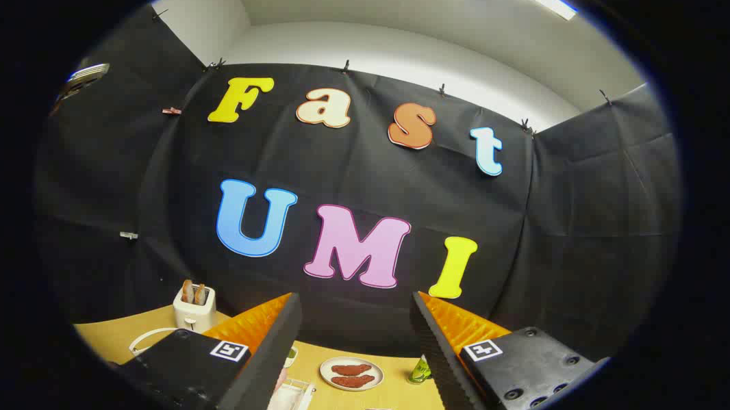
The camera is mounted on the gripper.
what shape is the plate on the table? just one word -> round
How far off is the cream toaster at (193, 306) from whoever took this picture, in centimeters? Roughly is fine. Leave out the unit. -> 44
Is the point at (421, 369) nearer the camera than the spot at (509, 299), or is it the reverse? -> point at (421, 369)
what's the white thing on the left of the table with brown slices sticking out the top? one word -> toaster
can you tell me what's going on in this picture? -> a gripper with two orange and black fingers is held over a wooden table with a few kitchen things on it, in front of a black curtain with big colorful letters.
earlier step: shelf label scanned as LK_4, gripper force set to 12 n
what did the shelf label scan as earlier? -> the shelf label scanned as LK_4.
